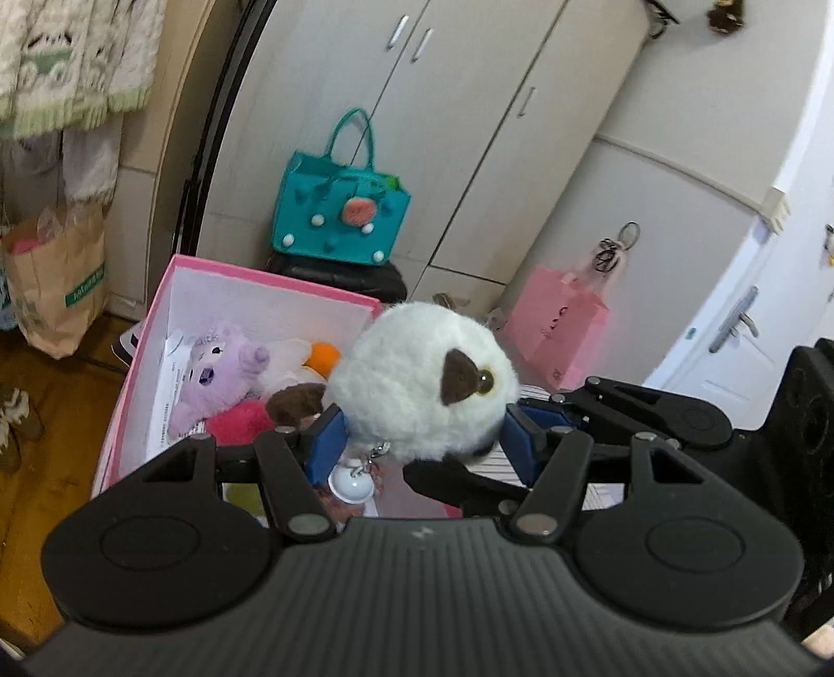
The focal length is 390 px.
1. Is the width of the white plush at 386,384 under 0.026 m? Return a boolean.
False
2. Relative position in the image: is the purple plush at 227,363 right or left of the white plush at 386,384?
Left
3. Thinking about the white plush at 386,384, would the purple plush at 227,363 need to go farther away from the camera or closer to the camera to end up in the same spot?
Closer
